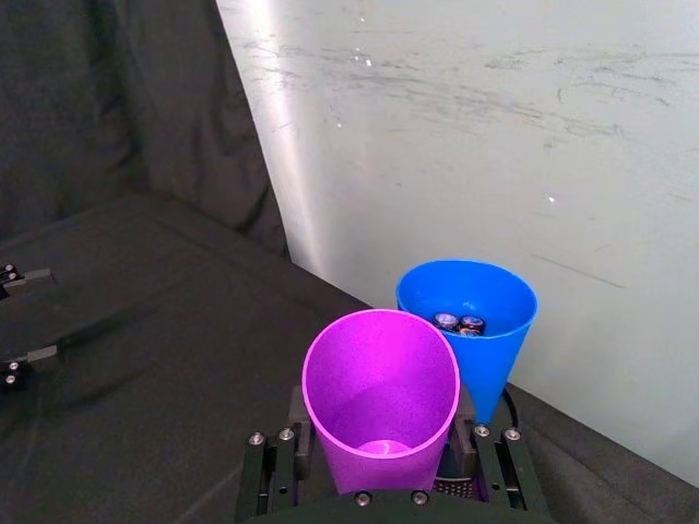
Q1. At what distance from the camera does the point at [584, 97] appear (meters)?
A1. 0.465 m

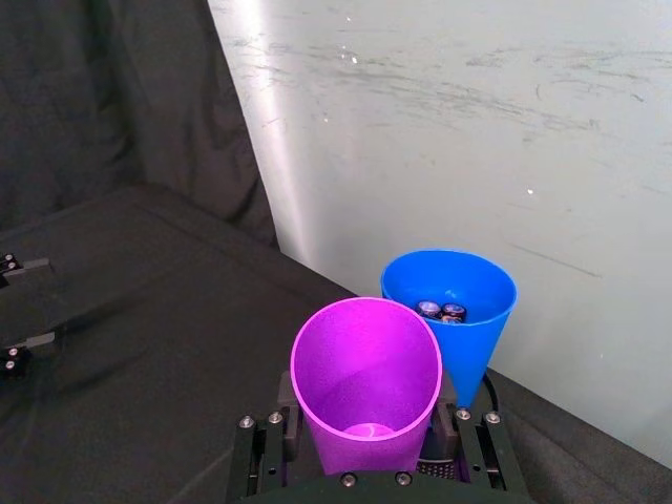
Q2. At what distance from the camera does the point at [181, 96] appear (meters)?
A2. 0.764 m

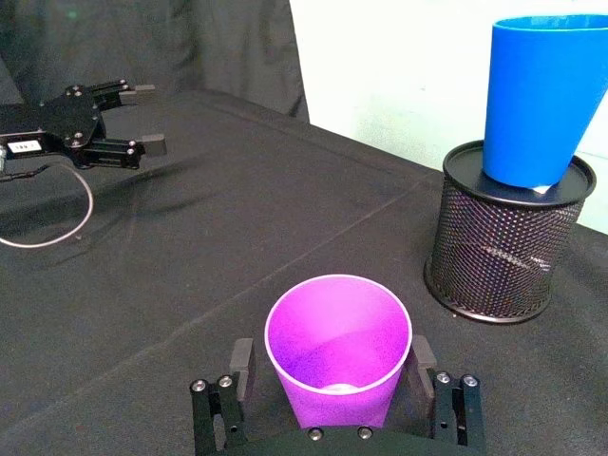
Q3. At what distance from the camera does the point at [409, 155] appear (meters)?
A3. 0.818 m

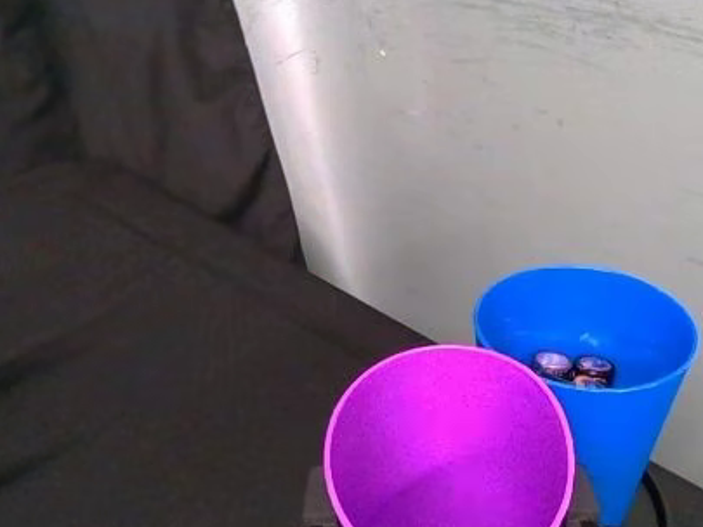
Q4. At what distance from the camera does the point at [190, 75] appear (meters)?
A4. 0.828 m

